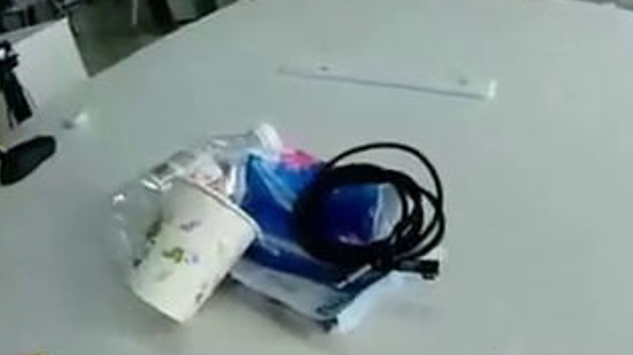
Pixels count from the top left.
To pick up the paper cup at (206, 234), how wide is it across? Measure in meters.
0.051 meters
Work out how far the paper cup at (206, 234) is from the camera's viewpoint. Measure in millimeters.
260 millimeters
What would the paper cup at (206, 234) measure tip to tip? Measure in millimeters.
81 millimeters
